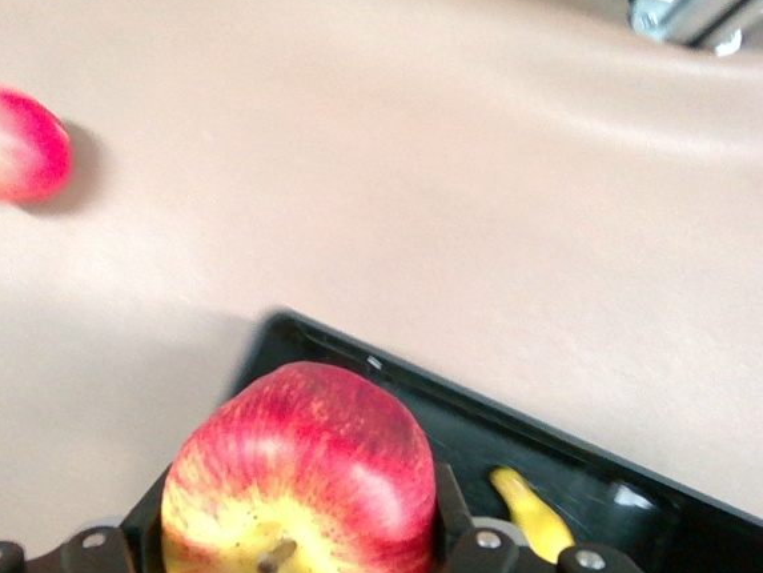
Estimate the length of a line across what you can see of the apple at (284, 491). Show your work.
Real size ≈ 6.7 cm
Opposite edges: (164, 491), (434, 491)
Size in pixels = 434 - 164 = 270 px
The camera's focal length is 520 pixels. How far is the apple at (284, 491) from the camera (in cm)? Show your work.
Distance from the camera = focal length * real size / size in pixels = 520 * 6.7 / 270 = 12.9 cm
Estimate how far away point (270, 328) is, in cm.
28.2
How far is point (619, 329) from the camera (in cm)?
37.0
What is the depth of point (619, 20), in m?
0.387
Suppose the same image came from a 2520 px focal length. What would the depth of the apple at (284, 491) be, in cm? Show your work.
Distance from the camera = focal length * real size / size in pixels = 2520 * 6.7 / 270 = 62.5 cm
